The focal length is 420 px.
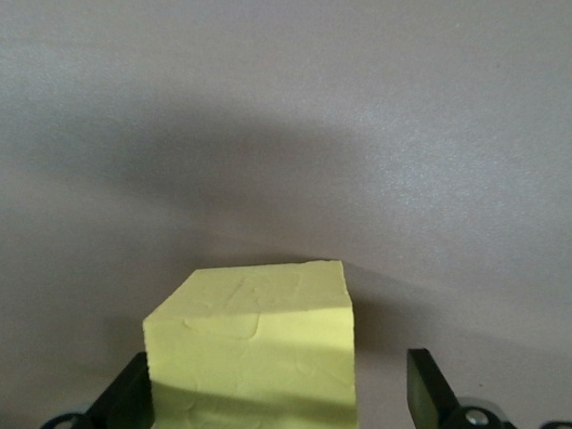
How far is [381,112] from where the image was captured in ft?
0.561

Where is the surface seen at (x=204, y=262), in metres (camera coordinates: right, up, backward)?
(-0.035, -0.021, -0.185)

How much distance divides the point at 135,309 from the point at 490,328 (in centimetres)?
15.6

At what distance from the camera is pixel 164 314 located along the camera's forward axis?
13.2 cm

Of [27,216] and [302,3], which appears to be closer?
[302,3]

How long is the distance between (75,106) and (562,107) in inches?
8.05

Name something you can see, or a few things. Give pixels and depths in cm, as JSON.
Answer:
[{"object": "yellow block", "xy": [255, 364], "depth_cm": 12.4}]

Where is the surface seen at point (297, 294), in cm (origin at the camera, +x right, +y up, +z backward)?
(0.4, -2.6, -13.8)

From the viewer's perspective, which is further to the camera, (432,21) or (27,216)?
(27,216)

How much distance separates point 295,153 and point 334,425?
103 mm

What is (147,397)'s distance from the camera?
140mm

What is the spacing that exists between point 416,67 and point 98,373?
193 millimetres

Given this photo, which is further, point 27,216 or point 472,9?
point 27,216

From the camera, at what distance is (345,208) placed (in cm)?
17.7

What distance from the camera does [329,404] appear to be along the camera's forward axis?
0.123m

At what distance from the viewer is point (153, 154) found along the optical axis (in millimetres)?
181

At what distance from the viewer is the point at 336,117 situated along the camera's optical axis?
0.567 ft

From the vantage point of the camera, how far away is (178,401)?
0.127m
